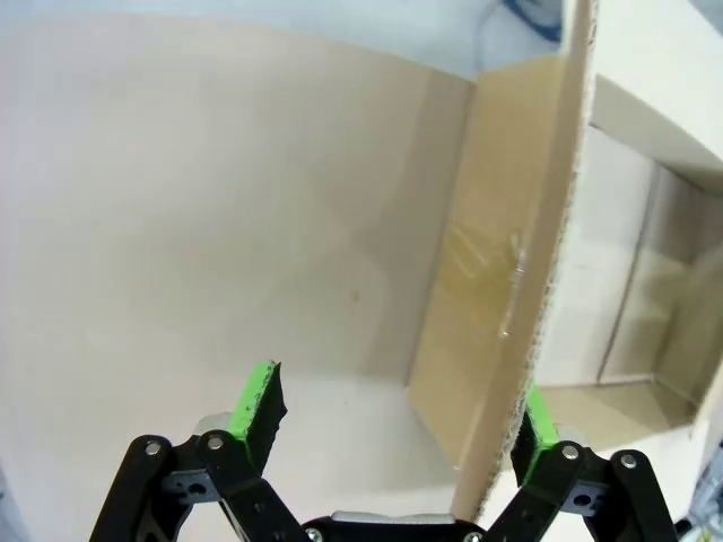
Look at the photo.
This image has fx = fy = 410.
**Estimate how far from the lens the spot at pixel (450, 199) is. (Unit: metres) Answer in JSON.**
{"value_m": 0.288}

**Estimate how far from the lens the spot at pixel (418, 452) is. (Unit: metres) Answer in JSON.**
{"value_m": 0.345}

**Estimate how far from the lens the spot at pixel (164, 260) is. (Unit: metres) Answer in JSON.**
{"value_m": 0.253}

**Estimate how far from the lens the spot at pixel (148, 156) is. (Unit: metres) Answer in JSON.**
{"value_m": 0.234}

